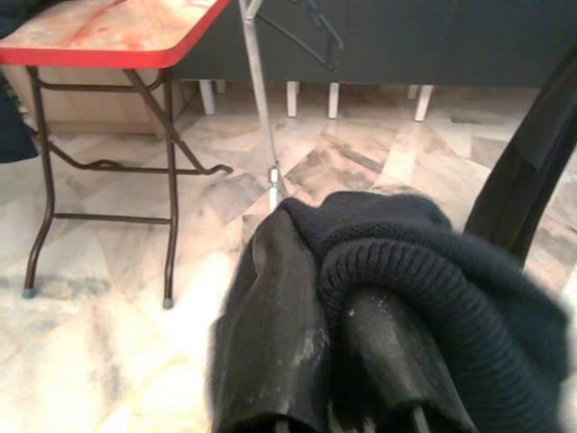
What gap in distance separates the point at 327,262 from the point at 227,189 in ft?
4.089

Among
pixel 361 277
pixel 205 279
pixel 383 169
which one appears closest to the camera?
pixel 361 277

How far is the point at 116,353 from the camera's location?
86.0cm

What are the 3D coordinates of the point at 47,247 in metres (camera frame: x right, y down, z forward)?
(-0.745, 0.086, 1.106)

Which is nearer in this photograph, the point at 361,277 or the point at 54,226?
the point at 361,277

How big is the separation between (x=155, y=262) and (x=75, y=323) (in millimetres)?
251

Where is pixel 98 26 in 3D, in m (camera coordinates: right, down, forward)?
(-0.284, -0.292, 0.535)

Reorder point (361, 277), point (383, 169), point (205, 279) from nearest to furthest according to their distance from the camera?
point (361, 277) → point (205, 279) → point (383, 169)

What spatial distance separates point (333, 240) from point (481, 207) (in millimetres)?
877

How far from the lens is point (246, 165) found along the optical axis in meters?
1.394

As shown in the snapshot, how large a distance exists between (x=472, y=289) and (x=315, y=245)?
1.17 inches

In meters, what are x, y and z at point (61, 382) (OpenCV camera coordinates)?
(-0.517, 0.371, 0.817)

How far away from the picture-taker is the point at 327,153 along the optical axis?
1.449 meters

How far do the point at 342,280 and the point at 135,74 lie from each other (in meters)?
0.824

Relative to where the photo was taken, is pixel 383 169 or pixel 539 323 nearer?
pixel 539 323

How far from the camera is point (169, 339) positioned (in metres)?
0.883

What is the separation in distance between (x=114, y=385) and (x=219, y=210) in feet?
1.945

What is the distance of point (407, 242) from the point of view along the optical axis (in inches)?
2.56

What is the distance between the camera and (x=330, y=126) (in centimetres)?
158.6

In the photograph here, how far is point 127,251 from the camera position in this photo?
1.086m

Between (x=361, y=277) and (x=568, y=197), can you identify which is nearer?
(x=361, y=277)

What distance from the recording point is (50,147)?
101.7 cm

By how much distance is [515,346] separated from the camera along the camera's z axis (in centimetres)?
6.6
